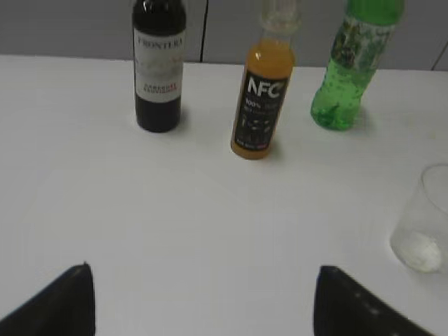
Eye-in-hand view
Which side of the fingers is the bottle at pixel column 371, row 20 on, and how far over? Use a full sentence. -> The lateral move that lines the hand up with the bottle at pixel column 371, row 20 is 18.8cm to the right.
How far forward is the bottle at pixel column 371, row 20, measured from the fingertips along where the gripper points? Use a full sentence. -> Only counting the approach direction, the bottle at pixel column 371, row 20 is forward of the fingertip plane by 39.0cm.
